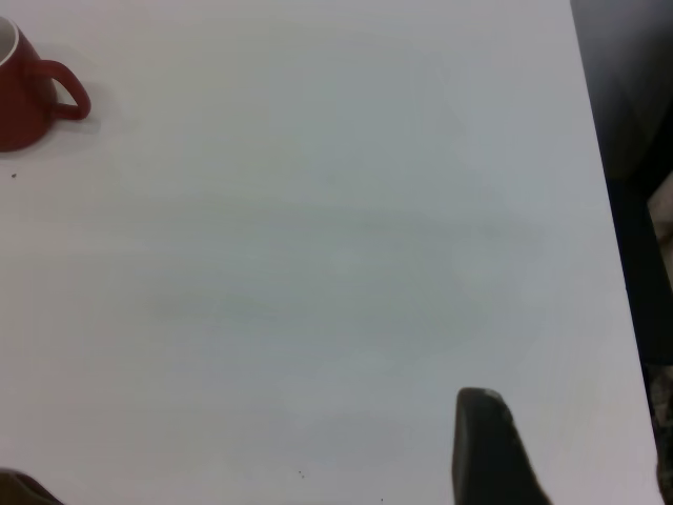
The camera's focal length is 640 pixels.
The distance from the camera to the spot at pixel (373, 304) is 504 millimetres.
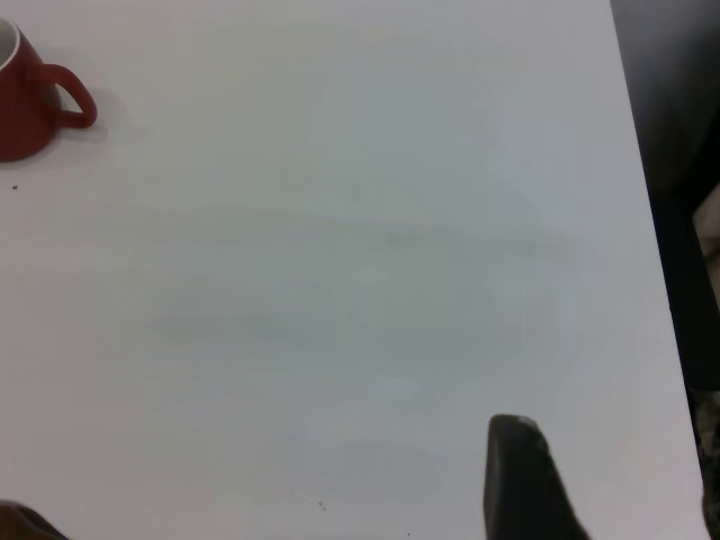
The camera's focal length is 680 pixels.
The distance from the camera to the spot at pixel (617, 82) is 624 millimetres.
